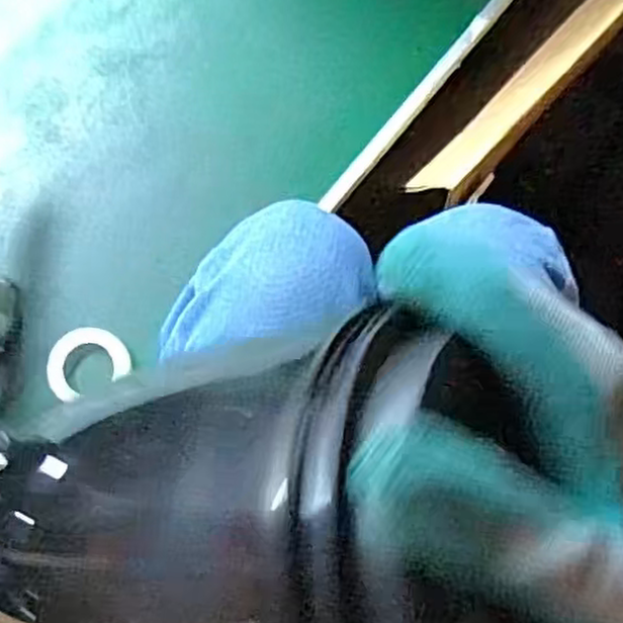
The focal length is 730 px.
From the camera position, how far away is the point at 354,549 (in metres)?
0.14

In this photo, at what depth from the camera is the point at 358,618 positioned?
13.5 cm

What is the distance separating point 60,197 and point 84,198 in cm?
1.8

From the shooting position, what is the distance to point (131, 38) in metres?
0.56

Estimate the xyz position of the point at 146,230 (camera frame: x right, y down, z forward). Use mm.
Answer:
(-124, -57, 539)

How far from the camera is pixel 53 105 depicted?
54.3cm

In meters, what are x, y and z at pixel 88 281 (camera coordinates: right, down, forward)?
(-0.165, -0.020, 0.528)

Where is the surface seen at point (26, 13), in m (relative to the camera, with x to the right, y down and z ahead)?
(-0.213, -0.216, 0.551)

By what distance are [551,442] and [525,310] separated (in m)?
0.03

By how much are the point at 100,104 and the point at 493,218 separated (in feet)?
0.99

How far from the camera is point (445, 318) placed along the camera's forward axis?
0.564ft

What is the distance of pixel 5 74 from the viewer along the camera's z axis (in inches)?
21.38

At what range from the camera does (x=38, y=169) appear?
53.6 centimetres

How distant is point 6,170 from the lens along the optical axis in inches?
20.92

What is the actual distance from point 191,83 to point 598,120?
1.339 feet

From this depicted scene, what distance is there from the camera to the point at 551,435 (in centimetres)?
17.6
